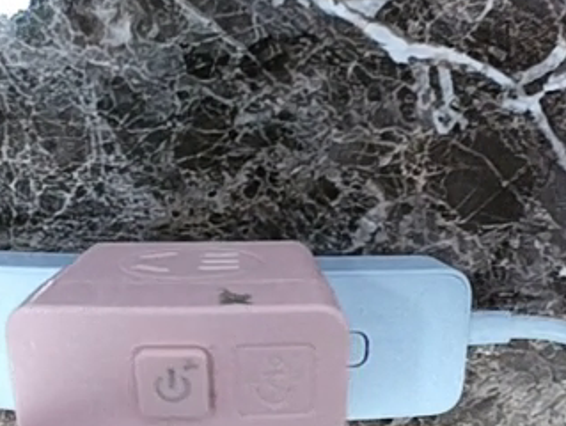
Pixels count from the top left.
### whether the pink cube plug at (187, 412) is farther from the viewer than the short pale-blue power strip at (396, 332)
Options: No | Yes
No

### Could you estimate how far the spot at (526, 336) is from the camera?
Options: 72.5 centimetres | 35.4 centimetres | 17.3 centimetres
17.3 centimetres

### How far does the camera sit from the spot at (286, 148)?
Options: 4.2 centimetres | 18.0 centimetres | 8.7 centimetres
18.0 centimetres

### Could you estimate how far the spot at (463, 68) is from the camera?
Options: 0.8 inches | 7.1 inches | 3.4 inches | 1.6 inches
7.1 inches

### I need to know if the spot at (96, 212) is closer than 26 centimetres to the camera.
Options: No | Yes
Yes

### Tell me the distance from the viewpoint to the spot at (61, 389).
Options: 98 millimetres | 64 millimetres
98 millimetres

